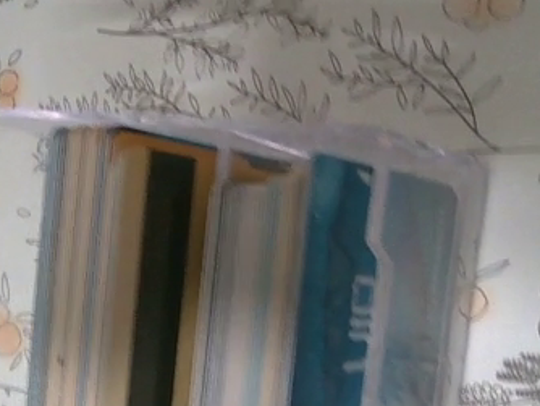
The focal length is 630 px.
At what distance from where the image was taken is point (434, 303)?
164 mm

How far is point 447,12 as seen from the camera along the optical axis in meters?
0.178

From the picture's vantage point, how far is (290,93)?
18.9 cm

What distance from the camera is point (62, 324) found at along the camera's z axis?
0.419 ft

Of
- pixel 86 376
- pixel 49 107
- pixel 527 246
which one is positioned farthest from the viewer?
pixel 49 107

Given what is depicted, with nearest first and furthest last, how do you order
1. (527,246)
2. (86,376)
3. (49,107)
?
(86,376)
(527,246)
(49,107)

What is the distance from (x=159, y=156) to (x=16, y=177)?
109 millimetres

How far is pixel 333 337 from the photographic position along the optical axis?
0.425 feet

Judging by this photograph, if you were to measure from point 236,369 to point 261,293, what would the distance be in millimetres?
16

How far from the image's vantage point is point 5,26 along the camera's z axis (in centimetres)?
22.5

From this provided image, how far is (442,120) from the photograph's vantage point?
0.175 meters

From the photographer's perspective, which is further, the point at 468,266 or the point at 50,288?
the point at 468,266

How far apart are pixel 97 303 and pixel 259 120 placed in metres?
0.085

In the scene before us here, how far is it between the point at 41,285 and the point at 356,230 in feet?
0.223

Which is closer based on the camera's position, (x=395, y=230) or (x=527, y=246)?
(x=395, y=230)

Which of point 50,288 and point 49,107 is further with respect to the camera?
point 49,107

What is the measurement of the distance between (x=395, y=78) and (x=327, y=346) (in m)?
0.084

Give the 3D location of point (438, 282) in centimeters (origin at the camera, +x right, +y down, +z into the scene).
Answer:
(4.2, 2.0, 16.5)

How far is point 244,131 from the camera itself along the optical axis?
0.630 ft

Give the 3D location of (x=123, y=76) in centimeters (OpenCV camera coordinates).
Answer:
(-4.8, -4.1, 20.7)

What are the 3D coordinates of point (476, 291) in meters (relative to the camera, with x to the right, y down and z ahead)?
(0.052, 0.023, 0.168)

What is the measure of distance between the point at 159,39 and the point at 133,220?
95 millimetres

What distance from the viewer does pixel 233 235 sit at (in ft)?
0.425
